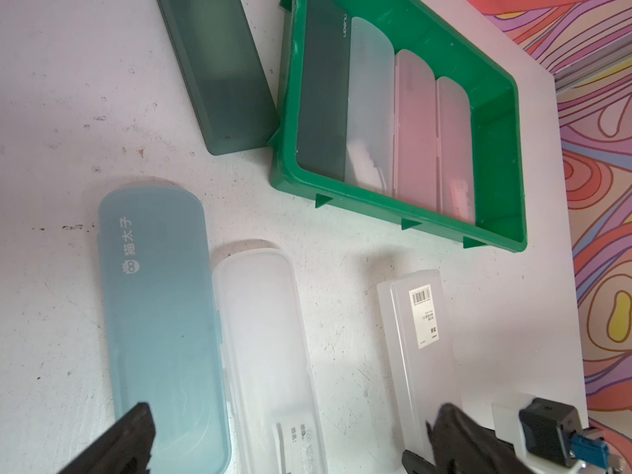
sideways move to the blue case seen at 162,341:
9.5 cm to the left
the blue case seen at 162,341 axial distance ahead of gripper:
10.2 cm
